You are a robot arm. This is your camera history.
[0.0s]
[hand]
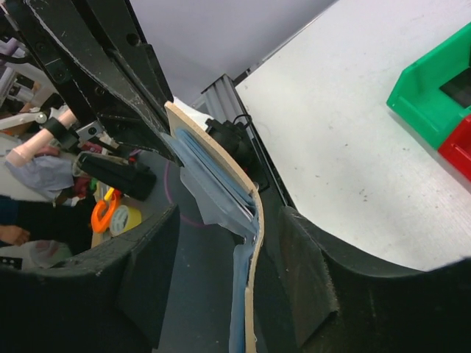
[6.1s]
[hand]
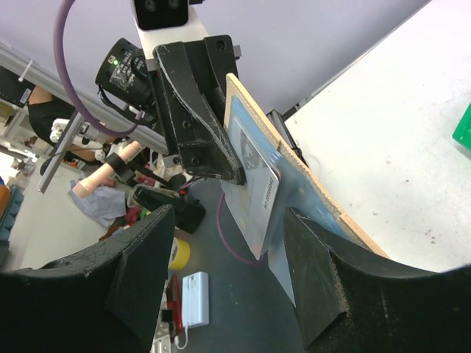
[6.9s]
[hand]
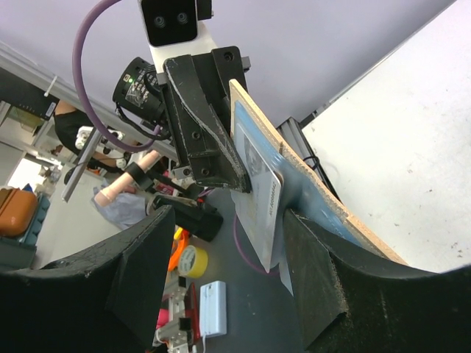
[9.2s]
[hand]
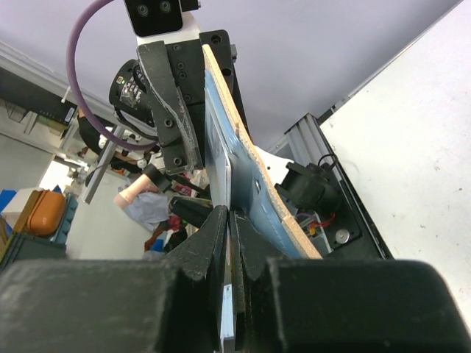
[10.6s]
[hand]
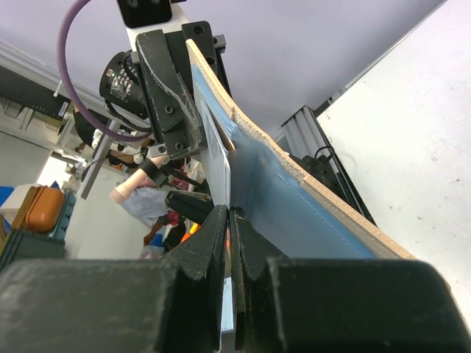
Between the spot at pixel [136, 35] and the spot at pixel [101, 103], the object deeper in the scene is the spot at pixel [101, 103].
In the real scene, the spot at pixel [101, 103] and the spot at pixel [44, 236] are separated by 1848 mm, point to point.
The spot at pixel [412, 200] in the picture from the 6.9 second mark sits 502 mm from the camera.
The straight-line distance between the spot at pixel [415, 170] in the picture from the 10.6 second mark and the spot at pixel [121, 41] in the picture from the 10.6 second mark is 619 mm.
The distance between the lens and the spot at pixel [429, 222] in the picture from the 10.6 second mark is 450 mm.
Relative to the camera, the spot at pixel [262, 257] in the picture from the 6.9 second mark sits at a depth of 187 mm.
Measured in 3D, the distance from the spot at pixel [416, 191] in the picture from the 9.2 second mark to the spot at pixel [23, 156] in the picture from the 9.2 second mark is 3081 mm.
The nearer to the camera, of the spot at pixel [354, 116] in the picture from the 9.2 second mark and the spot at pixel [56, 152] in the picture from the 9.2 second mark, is the spot at pixel [354, 116] in the picture from the 9.2 second mark.
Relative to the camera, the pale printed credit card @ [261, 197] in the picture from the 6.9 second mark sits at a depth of 156 mm.
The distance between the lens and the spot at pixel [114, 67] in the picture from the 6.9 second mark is 640 mm.
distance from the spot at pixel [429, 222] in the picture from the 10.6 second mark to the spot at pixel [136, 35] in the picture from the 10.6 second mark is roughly 480 mm
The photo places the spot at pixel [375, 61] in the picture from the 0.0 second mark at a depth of 575 mm.
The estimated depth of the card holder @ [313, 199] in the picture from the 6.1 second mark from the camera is 133 mm.
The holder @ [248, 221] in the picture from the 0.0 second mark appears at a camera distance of 133 mm.
